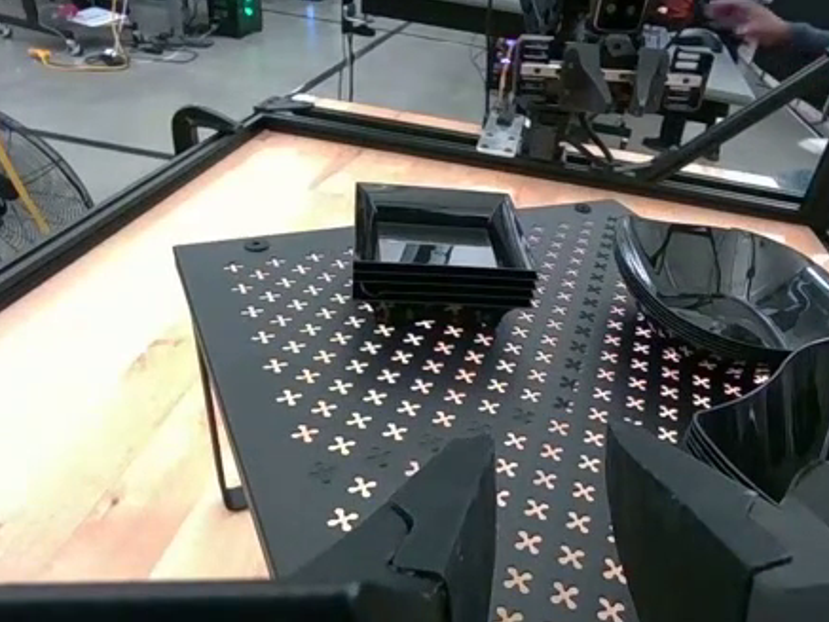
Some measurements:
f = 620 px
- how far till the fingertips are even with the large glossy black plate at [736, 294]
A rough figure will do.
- 14 cm forward.
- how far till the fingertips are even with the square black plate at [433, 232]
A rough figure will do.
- 15 cm forward.
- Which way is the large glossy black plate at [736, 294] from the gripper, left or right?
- Right, judging by the image.
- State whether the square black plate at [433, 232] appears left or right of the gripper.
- The answer is left.
